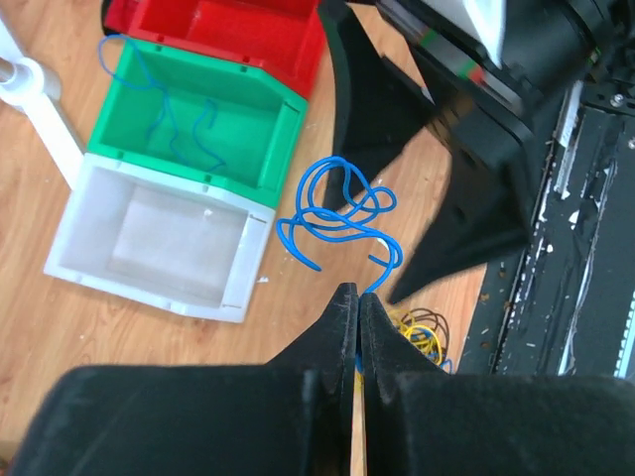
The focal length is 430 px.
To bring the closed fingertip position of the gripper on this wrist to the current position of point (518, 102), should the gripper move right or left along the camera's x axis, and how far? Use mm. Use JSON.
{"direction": "right", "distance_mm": 53}

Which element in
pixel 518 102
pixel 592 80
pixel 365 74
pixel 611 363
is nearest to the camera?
pixel 518 102

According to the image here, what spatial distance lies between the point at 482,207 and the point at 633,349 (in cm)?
38.5

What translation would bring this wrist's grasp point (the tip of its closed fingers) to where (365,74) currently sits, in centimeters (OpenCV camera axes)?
(0.9, -9.9, 5.7)

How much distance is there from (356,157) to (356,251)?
23.2 cm

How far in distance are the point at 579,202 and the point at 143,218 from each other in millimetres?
483

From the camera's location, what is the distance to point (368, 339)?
0.096 m

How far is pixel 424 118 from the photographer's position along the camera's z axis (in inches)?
9.46

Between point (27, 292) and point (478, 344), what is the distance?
50.0cm

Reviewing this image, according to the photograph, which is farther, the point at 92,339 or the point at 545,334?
the point at 92,339

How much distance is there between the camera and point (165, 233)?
0.493m

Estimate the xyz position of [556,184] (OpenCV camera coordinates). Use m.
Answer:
(0.263, -0.059, 0.448)

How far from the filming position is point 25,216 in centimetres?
51.7

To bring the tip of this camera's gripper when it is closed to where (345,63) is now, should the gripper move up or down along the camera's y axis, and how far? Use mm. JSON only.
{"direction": "up", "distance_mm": 100}

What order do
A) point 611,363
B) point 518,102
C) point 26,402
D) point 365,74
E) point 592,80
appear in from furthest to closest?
point 26,402, point 592,80, point 611,363, point 365,74, point 518,102

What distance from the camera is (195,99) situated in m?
0.506

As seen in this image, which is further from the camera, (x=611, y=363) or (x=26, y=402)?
(x=26, y=402)

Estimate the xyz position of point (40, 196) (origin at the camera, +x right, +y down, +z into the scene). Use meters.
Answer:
(-0.314, -0.047, 0.518)

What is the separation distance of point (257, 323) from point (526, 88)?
382mm

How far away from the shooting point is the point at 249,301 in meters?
0.446

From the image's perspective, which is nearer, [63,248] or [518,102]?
[518,102]

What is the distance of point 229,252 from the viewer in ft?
1.577

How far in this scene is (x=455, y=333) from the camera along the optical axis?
1.445 feet

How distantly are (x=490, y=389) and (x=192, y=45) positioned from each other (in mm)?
466

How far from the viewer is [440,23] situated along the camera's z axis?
152 mm

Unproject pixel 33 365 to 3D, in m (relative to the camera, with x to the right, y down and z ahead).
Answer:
(-0.308, 0.139, 0.493)

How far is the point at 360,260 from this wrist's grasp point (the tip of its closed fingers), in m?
0.316
